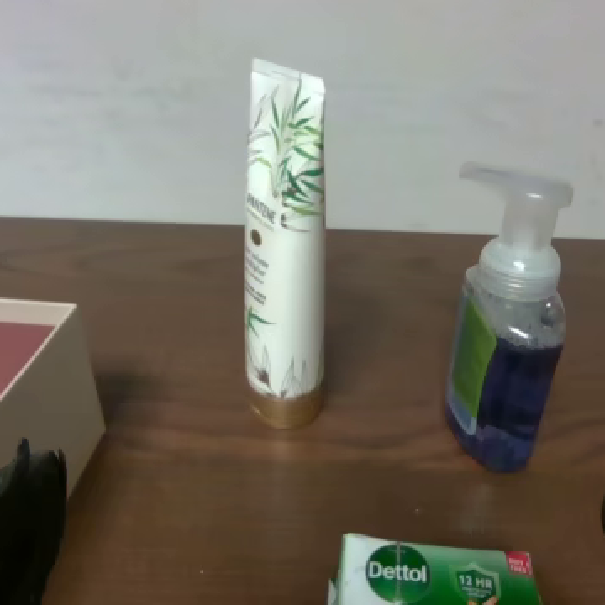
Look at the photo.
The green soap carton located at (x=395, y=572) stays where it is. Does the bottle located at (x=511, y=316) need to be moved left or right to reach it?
left

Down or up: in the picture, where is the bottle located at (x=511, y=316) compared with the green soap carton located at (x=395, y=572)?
up

